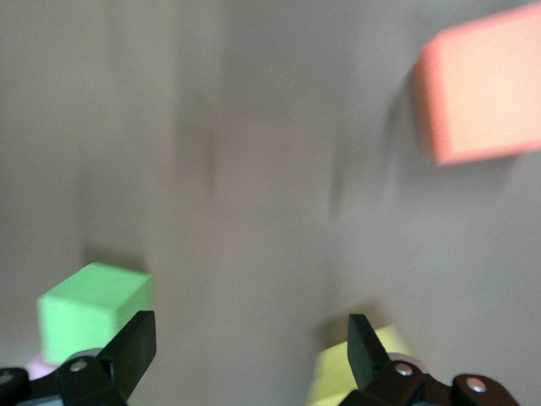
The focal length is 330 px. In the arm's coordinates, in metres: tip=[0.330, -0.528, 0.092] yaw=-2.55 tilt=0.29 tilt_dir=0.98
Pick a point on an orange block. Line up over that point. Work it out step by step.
Orange block: pixel (478, 72)
Going straight down, the gripper lands at: (294, 261)
Error right in the picture ≈ 0.101 m
Error up in the picture ≈ 0.122 m
Picture right, in the arm's axes = (cos(yaw), sin(yaw)) = (cos(-2.55), sin(-2.55)) = (-0.830, -0.558)
Picture up, in the arm's axes = (-sin(yaw), cos(yaw)) = (0.558, -0.830)
Move = error right × picture right + error up × picture up = 0.101 × (-0.830, -0.558) + 0.122 × (0.558, -0.830) = (-0.016, -0.158) m
Target = tip + move = (0.330, -0.528) + (-0.016, -0.158) = (0.314, -0.686) m
Length of the move = √((-0.016)² + (-0.158)²) = 0.159 m
Lined up before the move (within 0.02 m)? 0.159 ≥ 0.02, so no
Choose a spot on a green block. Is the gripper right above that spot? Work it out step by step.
Green block: pixel (83, 312)
Going straight down, the gripper lands at: (294, 261)
Error right in the picture ≈ -0.153 m
Error up in the picture ≈ -0.032 m
Picture right, in the arm's axes = (cos(yaw), sin(yaw)) = (cos(-2.55), sin(-2.55)) = (-0.830, -0.558)
Picture up, in the arm's axes = (-sin(yaw), cos(yaw)) = (0.558, -0.830)
Move = error right × picture right + error up × picture up = -0.153 × (-0.830, -0.558) + (-0.032) × (0.558, -0.830) = (0.109, 0.112) m
Target = tip + move = (0.330, -0.528) + (0.109, 0.112) = (0.439, -0.416) m
Length of the move = √(0.109² + 0.112²) = 0.156 m
Lined up (within 0.02 m)? 0.156 ≥ 0.02, so no
